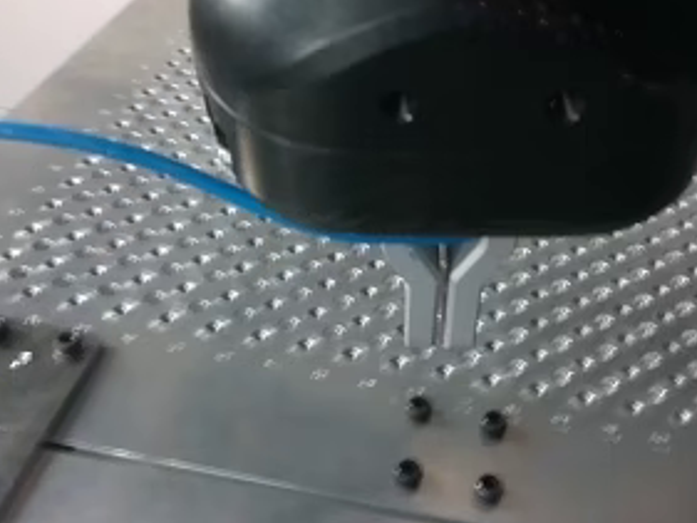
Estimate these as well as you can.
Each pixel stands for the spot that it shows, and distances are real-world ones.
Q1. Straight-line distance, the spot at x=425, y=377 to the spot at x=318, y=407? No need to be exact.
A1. Roughly 5cm in a straight line.

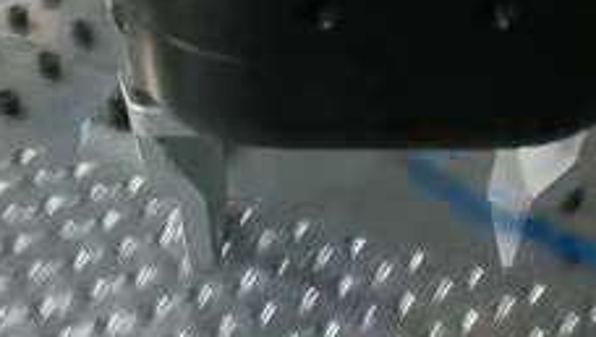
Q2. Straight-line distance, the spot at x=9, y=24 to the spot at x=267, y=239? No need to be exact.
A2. Roughly 17cm in a straight line.

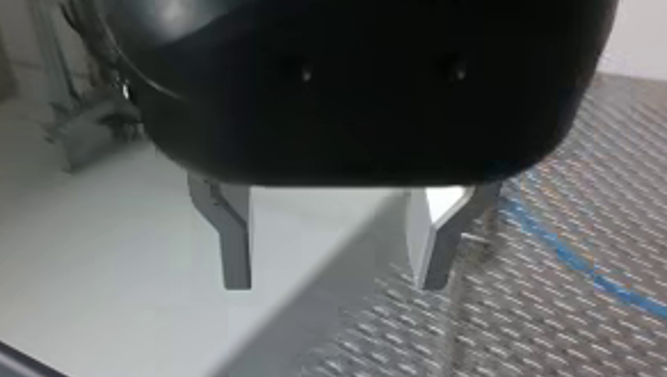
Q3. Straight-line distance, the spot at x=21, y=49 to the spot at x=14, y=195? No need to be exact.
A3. Roughly 80cm in a straight line.

